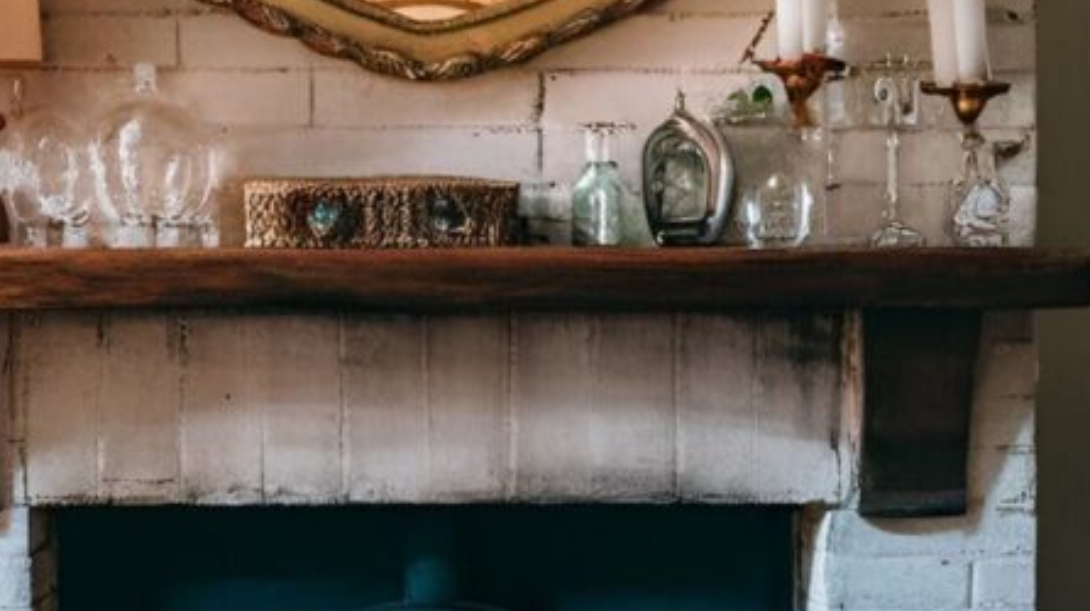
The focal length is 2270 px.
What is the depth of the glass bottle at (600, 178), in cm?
274.0
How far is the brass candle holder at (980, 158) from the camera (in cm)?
274.8
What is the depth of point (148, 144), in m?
2.73
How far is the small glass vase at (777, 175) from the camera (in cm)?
275.6
